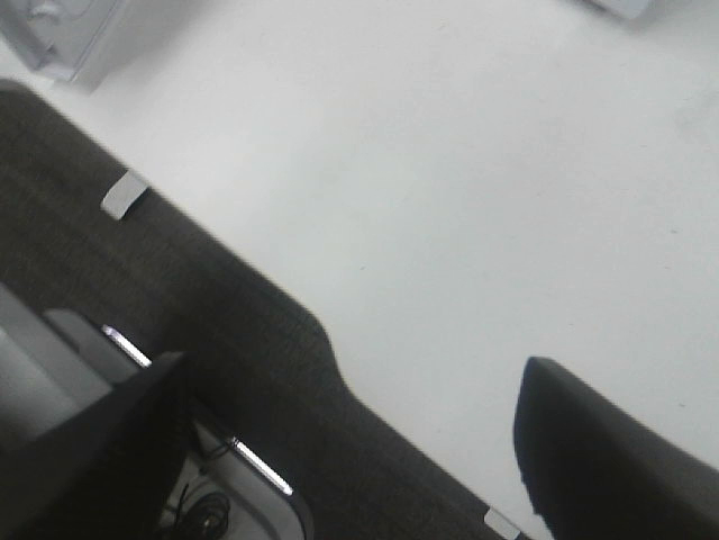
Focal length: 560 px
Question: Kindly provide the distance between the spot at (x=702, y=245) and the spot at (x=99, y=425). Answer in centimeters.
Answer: 39.6 centimeters.

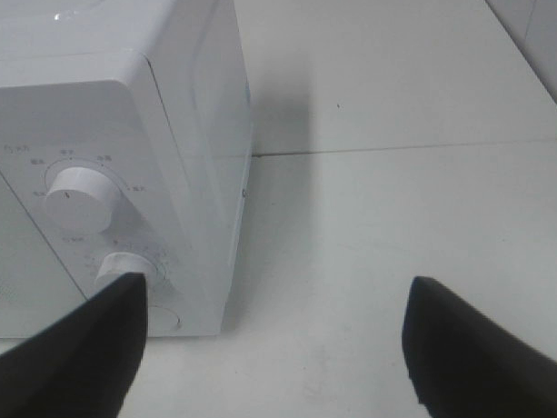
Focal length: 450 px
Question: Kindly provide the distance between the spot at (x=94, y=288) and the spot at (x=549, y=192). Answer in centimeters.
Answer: 43.6 centimeters.

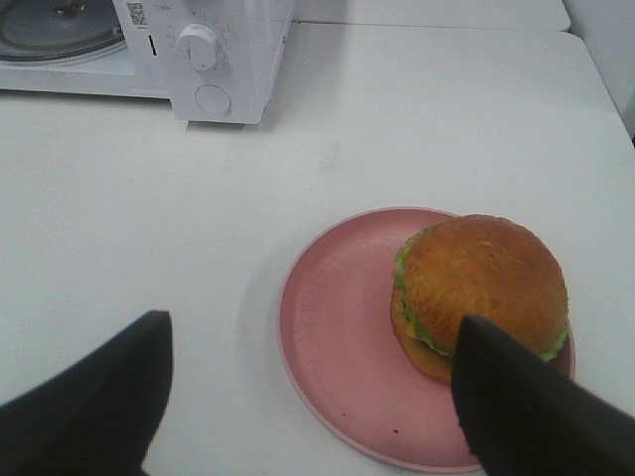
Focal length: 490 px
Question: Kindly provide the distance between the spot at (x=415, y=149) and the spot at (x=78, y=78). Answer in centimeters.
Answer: 36.0 centimeters.

